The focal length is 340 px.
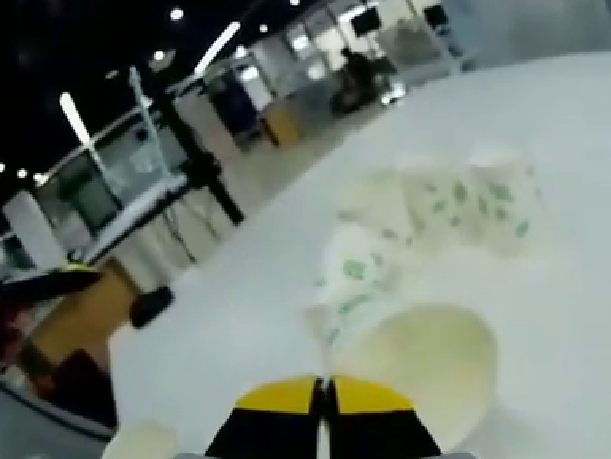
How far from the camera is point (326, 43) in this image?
5.309 m

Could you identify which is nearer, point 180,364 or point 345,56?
point 180,364

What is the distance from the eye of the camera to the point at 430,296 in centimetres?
26.5

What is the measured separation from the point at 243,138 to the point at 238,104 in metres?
0.635

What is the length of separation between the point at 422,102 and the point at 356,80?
5023mm

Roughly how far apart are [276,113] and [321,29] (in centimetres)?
184.9

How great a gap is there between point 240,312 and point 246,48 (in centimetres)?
589.1

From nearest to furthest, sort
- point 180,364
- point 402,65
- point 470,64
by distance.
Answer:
point 180,364, point 470,64, point 402,65

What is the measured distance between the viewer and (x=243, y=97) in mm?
5472

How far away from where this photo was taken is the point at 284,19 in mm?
5124

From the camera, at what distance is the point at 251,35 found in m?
5.169

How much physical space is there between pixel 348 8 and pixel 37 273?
6300 mm

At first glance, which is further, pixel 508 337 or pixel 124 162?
pixel 124 162

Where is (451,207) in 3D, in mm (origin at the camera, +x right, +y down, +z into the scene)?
(131, -20, 282)

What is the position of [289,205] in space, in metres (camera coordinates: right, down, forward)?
(-0.031, -0.046, 0.652)

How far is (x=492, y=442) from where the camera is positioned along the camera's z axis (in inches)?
5.45

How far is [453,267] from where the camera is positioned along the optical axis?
0.915ft

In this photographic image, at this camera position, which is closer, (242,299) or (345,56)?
(242,299)

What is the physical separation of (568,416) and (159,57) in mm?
5952

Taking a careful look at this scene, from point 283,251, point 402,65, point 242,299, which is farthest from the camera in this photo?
point 402,65

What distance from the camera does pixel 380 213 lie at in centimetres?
28.8

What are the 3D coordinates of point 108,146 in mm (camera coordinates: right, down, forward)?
(-3630, -1502, 5311)

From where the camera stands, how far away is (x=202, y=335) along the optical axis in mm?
399
